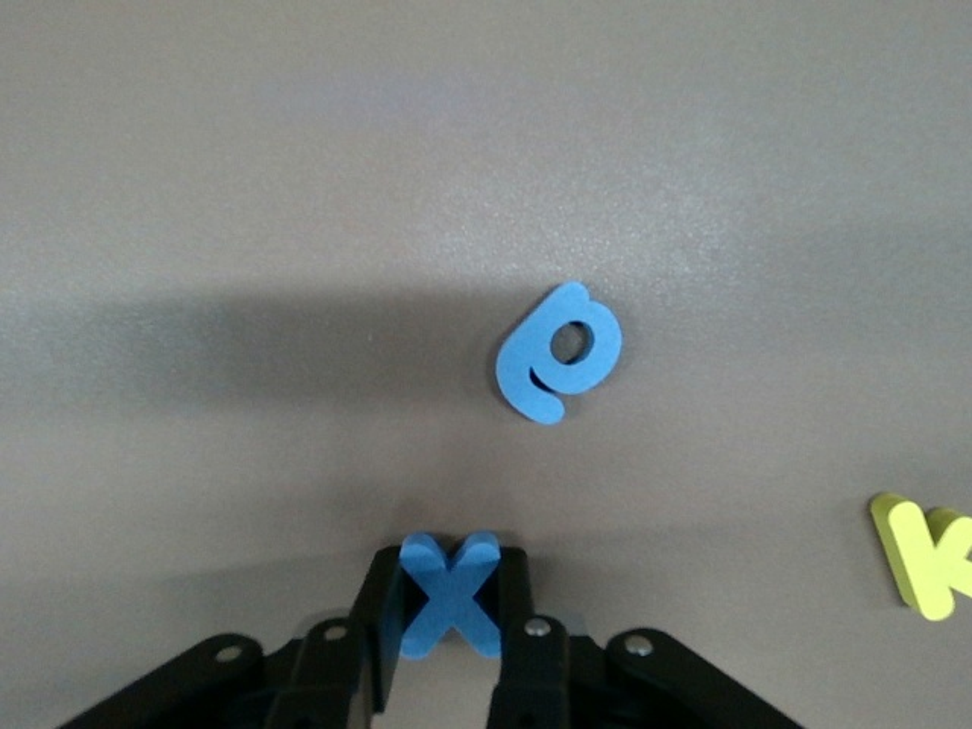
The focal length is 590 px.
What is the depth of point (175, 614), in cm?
15.6
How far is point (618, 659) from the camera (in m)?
0.106
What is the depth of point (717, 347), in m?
0.150
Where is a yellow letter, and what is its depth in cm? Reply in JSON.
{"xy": [927, 550], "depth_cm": 14.8}
